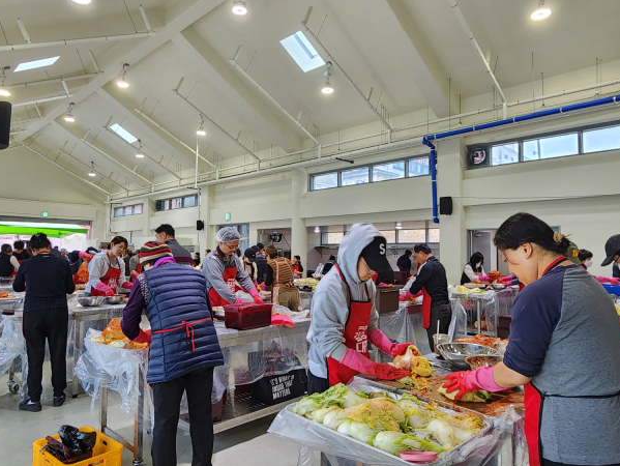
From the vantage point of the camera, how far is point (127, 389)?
3087 millimetres

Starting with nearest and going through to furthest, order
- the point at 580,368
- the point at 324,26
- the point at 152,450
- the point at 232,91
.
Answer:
the point at 580,368 < the point at 152,450 < the point at 324,26 < the point at 232,91

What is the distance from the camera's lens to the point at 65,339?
14.5 feet

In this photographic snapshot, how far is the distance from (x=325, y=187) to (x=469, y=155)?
4439mm

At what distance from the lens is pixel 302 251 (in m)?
13.2

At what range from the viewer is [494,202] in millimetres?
9410

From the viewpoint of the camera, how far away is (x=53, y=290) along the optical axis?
4239mm

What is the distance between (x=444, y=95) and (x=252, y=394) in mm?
7766

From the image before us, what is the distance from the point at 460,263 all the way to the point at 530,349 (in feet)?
28.8

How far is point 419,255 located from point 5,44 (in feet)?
27.6

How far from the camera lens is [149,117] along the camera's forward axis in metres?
13.5

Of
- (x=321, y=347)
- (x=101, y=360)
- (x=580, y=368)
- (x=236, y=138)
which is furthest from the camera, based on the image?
(x=236, y=138)

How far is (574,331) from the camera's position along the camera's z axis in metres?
1.35

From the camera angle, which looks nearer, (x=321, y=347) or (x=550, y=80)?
(x=321, y=347)

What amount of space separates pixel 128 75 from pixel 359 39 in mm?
7227

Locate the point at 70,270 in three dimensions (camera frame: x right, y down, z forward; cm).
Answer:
(-253, 40, 447)

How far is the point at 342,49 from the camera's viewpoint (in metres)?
9.27

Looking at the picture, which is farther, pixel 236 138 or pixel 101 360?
pixel 236 138

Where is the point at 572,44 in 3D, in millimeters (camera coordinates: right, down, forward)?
(4778, -3435, 7775)

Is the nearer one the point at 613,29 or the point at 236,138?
the point at 613,29

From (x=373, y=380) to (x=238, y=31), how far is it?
30.8 ft

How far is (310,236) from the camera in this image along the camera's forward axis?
47.9 feet

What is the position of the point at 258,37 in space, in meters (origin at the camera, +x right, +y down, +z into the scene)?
(-1.18, -4.45, 9.66)
